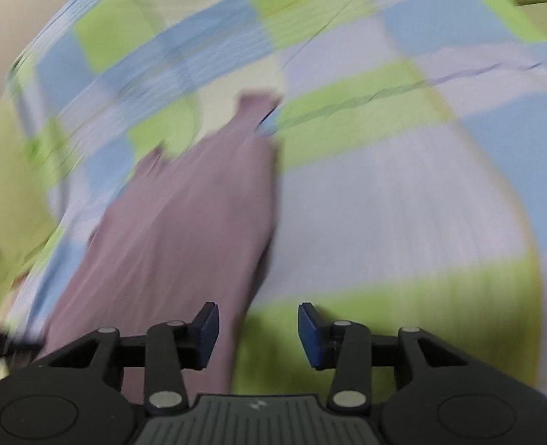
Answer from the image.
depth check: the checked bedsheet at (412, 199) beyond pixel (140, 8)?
No
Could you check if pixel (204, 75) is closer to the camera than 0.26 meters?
No
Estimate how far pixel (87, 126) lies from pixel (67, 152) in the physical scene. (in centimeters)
approx 9.5 centimeters
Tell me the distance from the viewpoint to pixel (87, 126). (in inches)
22.9 inches or so.
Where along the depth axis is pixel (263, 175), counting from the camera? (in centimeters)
27.0 centimeters from the camera.
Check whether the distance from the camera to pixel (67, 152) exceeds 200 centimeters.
No
